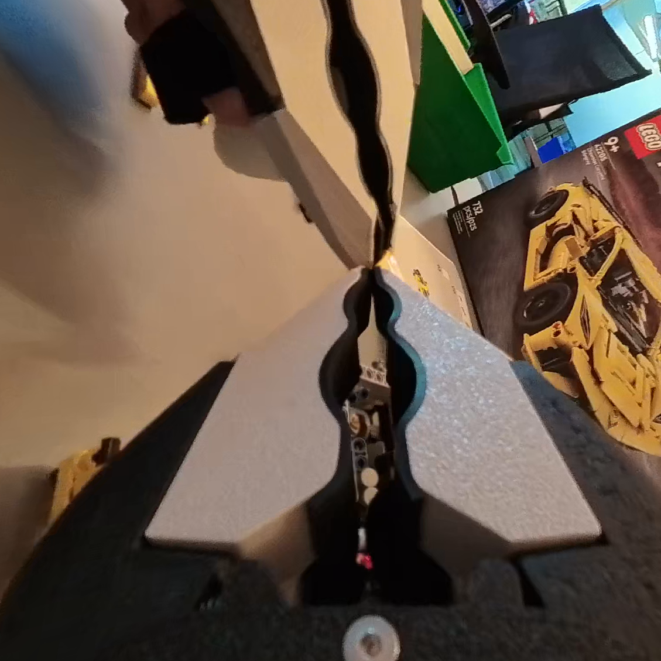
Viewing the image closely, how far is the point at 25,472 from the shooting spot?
0.144 m

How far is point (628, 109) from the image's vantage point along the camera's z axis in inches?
168.39

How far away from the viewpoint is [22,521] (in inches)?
5.50

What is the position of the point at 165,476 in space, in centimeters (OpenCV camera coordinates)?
(-2.5, 2.2, 7.6)

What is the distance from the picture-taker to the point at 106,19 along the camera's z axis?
0.237m

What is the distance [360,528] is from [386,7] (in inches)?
7.64

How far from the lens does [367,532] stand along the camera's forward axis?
201mm

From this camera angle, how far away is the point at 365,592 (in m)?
0.193

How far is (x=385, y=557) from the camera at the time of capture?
0.197 metres

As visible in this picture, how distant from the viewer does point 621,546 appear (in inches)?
2.34

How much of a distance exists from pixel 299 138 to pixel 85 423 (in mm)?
113

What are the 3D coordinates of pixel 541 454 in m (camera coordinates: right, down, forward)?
(0.034, 0.020, 0.073)

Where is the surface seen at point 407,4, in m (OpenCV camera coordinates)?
(0.028, -0.113, 0.159)

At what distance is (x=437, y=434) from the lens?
7.8 cm
